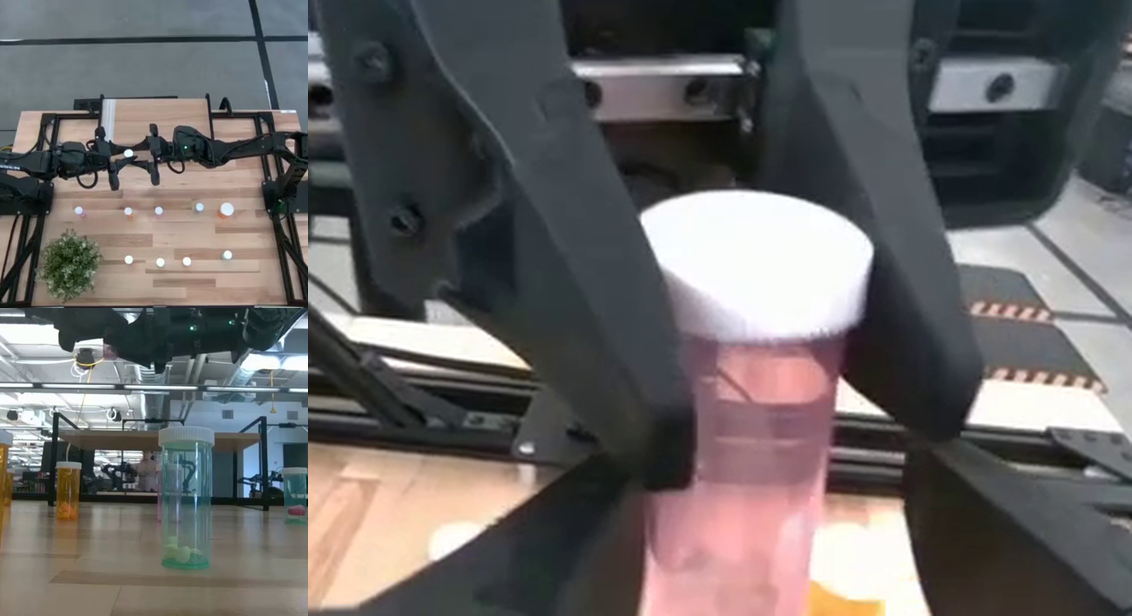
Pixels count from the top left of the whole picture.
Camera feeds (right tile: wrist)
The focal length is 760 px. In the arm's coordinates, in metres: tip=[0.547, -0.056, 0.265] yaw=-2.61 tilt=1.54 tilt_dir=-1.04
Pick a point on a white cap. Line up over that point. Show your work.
White cap: at (757, 270)
Going straight down, the gripper lands at: (781, 458)
Error right in the image ≈ -0.009 m
Error up in the image ≈ -0.020 m (as if seen from straight overhead; perspective puts the point's pixel above the landing spot)
Image right, in the arm's axes = (cos(yaw), sin(yaw)) = (cos(-2.61), sin(-2.61)) = (-0.862, -0.507)
Image up, in the arm's axes = (-sin(yaw), cos(yaw)) = (0.507, -0.862)
Move = error right * image right + error up * image up = -0.009 * (-0.862, -0.507) + (-0.020) * (0.507, -0.862) = (-0.002, 0.022) m
Goal = tip + move = (0.547, -0.056) + (-0.002, 0.022) = (0.545, -0.034) m
Length of the move = sqrt((-0.002)^2 + 0.022^2) = 0.022 m
Lined up before the move (within 0.02 m)? 0.022 >= 0.02, so no
